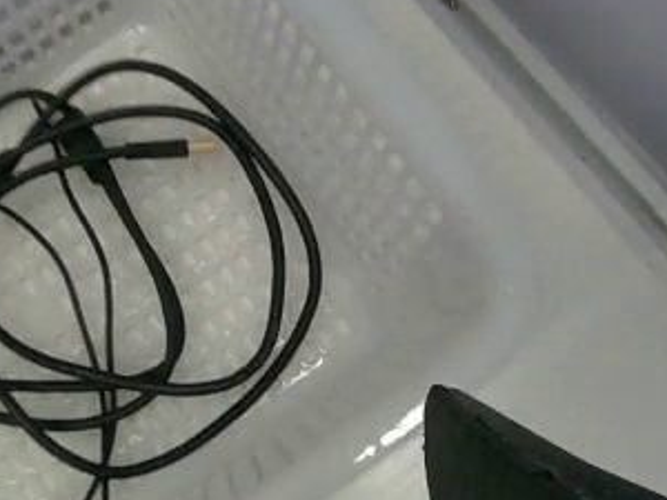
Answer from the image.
Q1. Tell me the distance between the camera and the surface at 552,361. Tell me briefly.
A1. That's 15.0 inches.

Q2. More than 6.5 inches between the camera and the surface at 103,236? (Y/N)
A2. Y

Q3. Find the real distance, not the image one, between the surface at 519,358 and the surface at 279,316. Tell me briefly.
A3. I'd say 4.0 inches.

Q4. Tell me how far into the scene the surface at 203,476 sits, measured from the camera. Tell me briefly.
A4. The surface at 203,476 sits about 14.1 inches away.

Q5. Looking at this photo, what's the depth of the surface at 279,316? Tell me briefly.
A5. Estimated at 14.5 inches.

